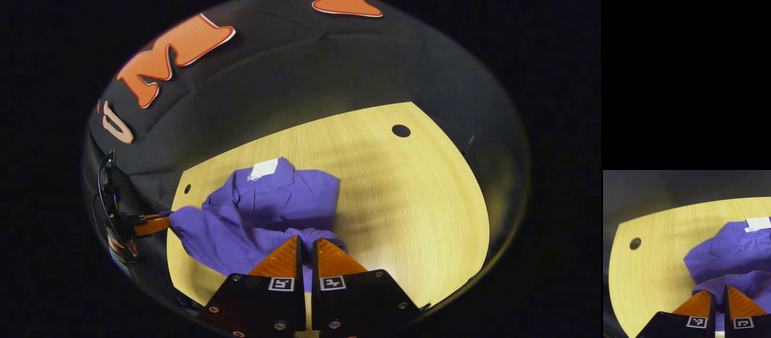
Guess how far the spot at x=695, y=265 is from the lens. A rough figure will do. 12 in
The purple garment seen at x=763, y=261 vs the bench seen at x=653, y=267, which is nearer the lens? the purple garment
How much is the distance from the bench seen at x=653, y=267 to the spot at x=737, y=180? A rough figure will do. 16 in
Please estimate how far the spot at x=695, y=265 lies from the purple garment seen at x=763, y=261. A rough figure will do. 7 in
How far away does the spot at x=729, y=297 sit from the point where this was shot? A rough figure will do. 4 in
